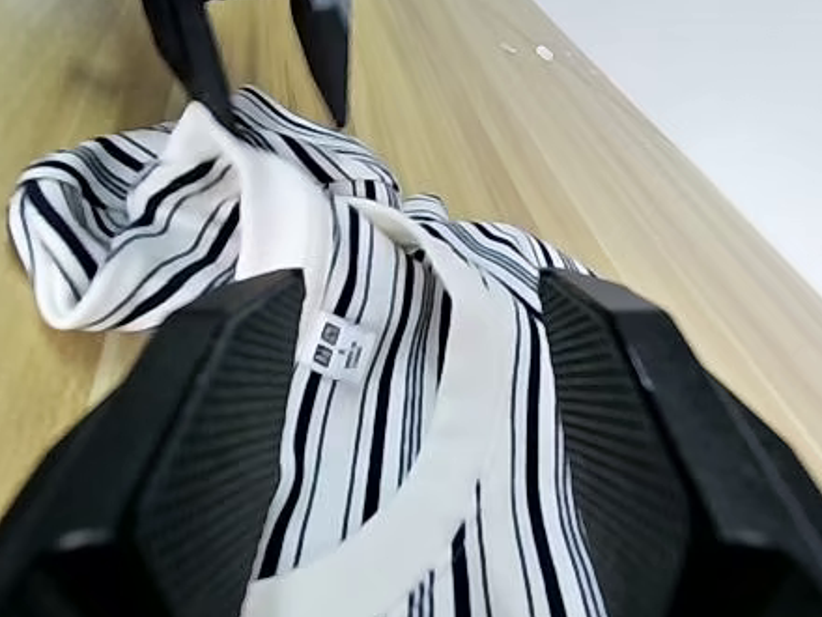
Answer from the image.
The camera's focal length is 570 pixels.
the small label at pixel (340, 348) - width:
20 millimetres
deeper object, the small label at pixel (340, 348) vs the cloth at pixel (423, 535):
the small label
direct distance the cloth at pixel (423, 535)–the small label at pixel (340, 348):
54 millimetres
